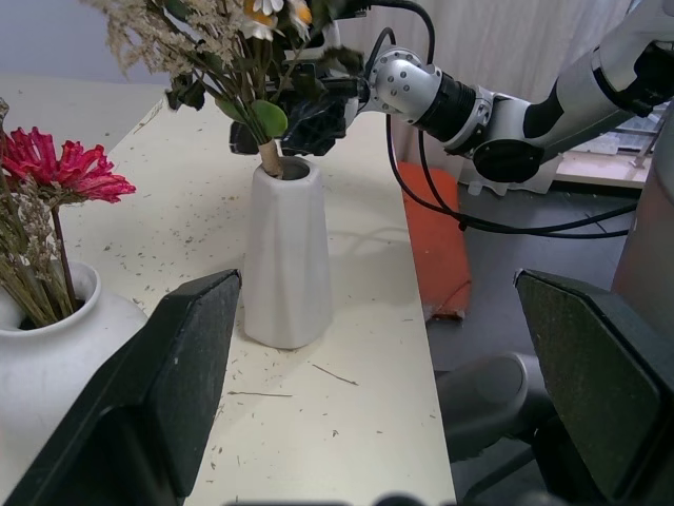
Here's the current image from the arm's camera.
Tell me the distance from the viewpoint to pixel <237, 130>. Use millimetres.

251 millimetres

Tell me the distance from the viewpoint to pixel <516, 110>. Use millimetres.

383 millimetres

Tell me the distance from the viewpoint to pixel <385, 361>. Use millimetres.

326 millimetres

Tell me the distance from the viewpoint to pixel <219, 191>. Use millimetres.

486 millimetres

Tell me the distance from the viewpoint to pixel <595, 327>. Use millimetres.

72 millimetres

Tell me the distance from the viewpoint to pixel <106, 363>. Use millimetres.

65 millimetres

